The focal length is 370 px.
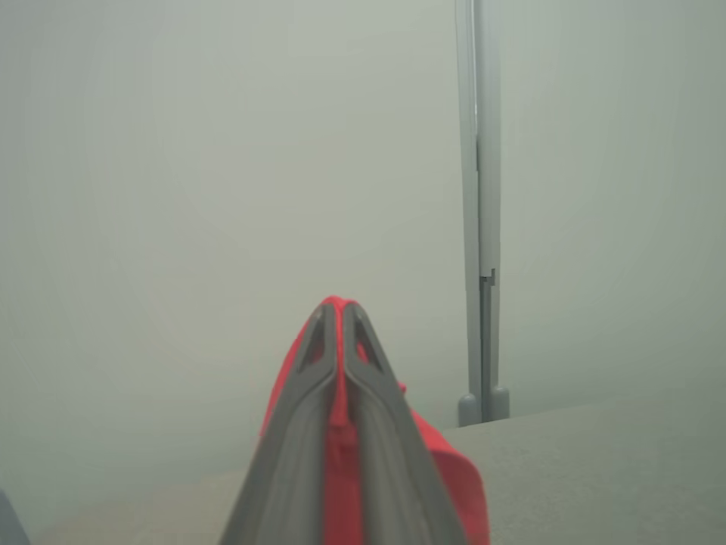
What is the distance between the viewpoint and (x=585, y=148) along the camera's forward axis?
28.18 inches

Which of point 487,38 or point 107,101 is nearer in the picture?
point 107,101

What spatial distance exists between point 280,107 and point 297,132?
4.5 cm

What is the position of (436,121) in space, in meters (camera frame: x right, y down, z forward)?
(0.126, -0.259, 0.654)

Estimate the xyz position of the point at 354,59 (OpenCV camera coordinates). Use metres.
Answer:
(-0.014, -0.342, 0.606)

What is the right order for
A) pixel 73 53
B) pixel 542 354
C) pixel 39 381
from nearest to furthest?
pixel 73 53
pixel 39 381
pixel 542 354

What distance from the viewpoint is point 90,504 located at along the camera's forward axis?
2.153ft

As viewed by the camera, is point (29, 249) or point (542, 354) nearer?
point (29, 249)

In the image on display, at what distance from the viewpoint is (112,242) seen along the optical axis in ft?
1.917

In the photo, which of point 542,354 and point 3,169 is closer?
point 3,169

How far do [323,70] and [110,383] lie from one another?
0.647 meters

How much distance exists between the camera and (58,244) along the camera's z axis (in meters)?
0.566

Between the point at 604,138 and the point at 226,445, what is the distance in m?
0.929

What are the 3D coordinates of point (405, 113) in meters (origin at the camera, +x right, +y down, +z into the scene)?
(0.072, -0.269, 0.641)

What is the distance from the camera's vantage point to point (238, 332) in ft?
2.161

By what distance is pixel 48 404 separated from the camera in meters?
0.610

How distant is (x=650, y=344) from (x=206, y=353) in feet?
3.107

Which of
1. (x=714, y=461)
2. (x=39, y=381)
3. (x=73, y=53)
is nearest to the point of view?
(x=714, y=461)

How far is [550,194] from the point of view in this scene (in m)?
0.725

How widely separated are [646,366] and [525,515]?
2.336 ft

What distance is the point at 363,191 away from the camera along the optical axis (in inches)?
25.79

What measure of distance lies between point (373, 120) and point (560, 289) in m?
0.503

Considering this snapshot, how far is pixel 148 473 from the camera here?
2.212 ft
